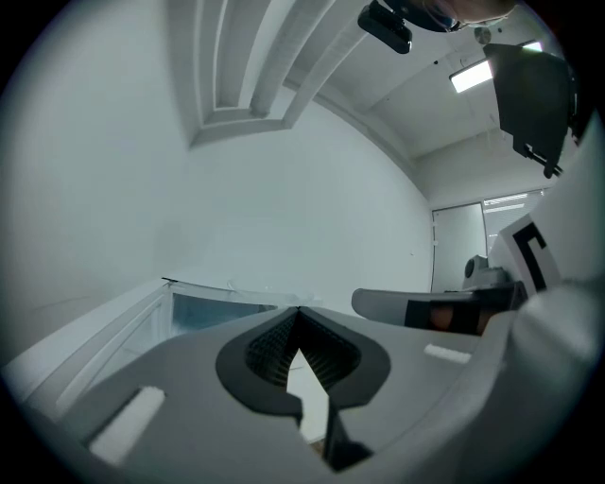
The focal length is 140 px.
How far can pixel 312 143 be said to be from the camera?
0.950 metres

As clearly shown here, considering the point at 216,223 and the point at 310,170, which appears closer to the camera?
the point at 216,223

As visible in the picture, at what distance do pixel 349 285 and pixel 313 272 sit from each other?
0.331 m

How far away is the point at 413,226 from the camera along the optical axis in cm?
161.2

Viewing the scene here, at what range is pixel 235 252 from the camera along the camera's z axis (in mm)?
685

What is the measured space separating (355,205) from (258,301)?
1014mm

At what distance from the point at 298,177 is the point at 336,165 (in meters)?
0.375

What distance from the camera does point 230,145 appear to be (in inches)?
27.25

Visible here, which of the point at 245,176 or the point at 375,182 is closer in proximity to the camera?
the point at 245,176

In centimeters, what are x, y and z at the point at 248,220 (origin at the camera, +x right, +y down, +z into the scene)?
(-29.0, -10.6, 72.6)

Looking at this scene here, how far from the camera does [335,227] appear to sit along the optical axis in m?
0.973

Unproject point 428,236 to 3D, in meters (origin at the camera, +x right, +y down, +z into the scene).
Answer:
(2.058, -0.065, 1.904)

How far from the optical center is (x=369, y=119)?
1.649 meters

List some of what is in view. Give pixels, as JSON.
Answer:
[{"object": "open door", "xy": [142, 322]}]

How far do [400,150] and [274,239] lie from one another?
275.7 centimetres

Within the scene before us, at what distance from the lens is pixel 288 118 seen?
80.0cm

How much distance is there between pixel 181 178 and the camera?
0.571 meters

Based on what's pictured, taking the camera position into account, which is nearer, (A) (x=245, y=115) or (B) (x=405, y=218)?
(A) (x=245, y=115)
